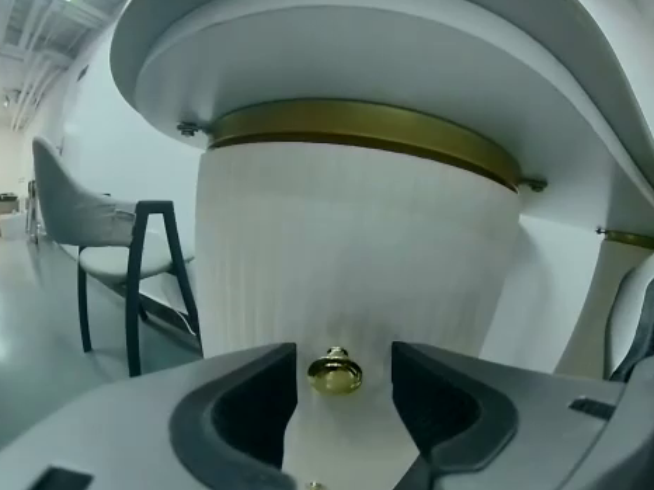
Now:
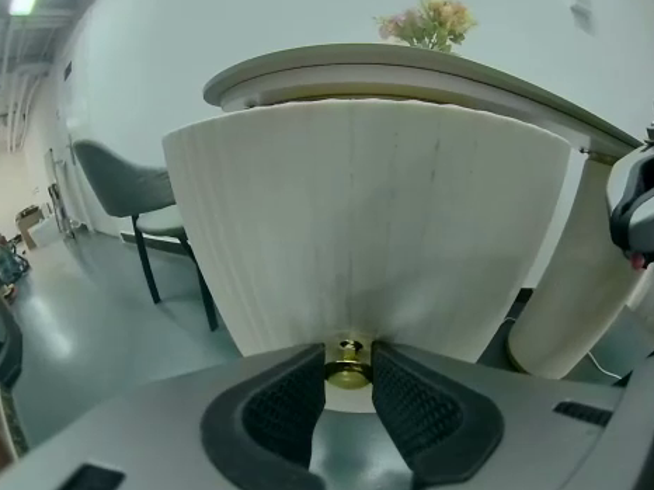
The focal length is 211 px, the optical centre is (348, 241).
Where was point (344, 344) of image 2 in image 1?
moved
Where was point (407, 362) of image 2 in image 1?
on the gripper
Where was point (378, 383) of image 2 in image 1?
on the gripper
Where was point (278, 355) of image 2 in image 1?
on the gripper
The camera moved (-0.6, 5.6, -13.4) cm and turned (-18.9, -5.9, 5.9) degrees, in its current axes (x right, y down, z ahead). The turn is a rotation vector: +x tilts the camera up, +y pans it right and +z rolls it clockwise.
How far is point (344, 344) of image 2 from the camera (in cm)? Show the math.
Match in image 1: it moved, so can't triangulate
Depth by eye ≈ 10.5 cm
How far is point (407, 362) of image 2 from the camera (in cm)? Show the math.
Match in image 1: it moves with the camera, so can't triangulate
Depth by eye ≈ 8.0 cm
